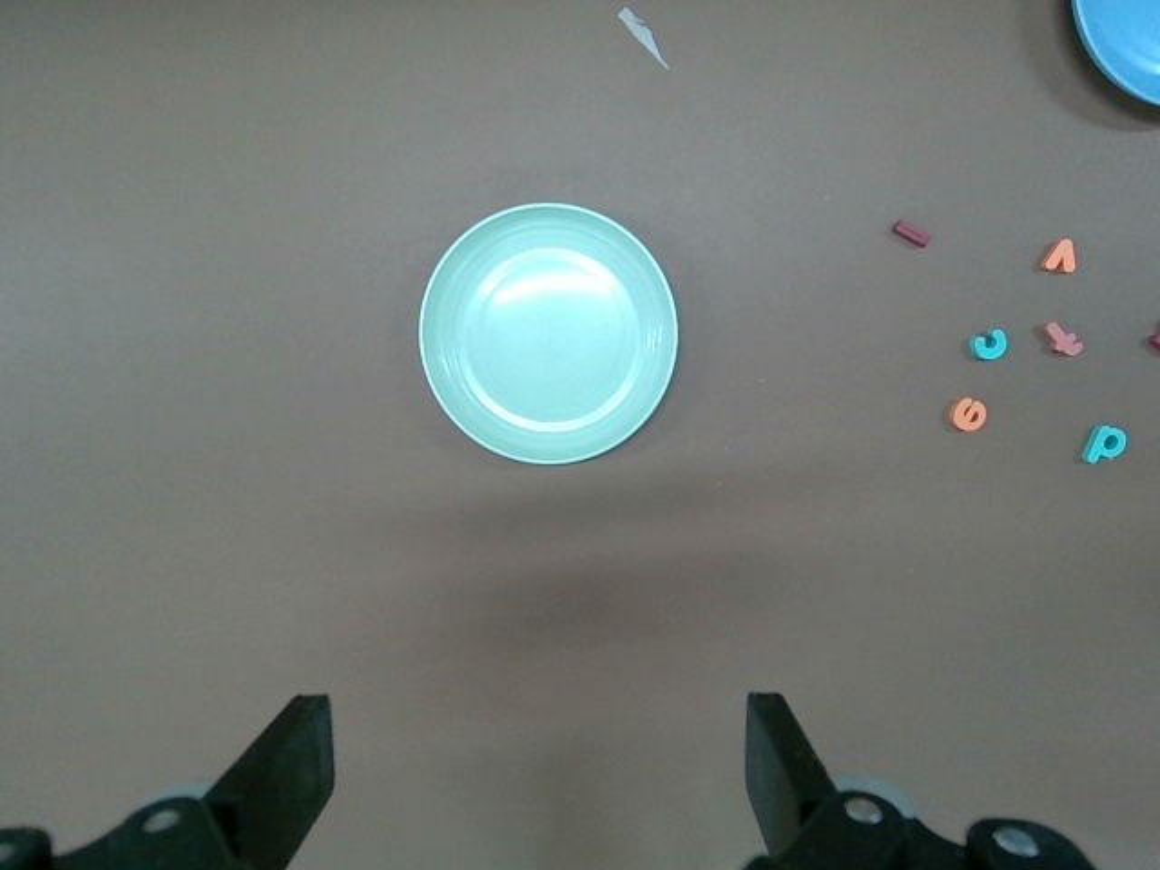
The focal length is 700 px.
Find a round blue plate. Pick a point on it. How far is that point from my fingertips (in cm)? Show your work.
Where the fingertips would meet: at (541, 708), depth ≈ 16.4 cm
Round blue plate: at (550, 312), depth ≈ 55.1 cm
Forward = object depth - fingertip depth = 55.1 - 16.4 = 38.7 cm
Right of the fingertips ≈ -1.8 cm
Down from the fingertips ≈ -16.4 cm
Straight-line distance = sqrt(forward^2 + right^2 + down^2) = sqrt(38.7^2 + (-1.8)^2 + (-16.4)^2) = 42.1 cm
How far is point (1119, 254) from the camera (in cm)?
54.0
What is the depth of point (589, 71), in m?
0.529
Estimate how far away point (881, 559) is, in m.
0.580
